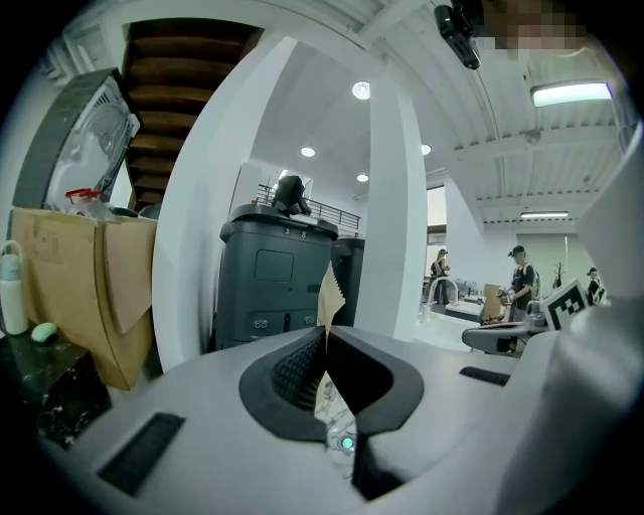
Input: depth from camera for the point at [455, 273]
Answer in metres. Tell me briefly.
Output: Close to 4.06 meters.
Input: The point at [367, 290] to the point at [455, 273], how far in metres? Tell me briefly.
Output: 5.34 meters
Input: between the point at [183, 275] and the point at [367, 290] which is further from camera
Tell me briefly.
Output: I'd go with the point at [367, 290].
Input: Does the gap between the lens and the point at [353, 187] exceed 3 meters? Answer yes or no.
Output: yes
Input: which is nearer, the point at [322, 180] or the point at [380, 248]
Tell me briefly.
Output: I'd say the point at [380, 248].
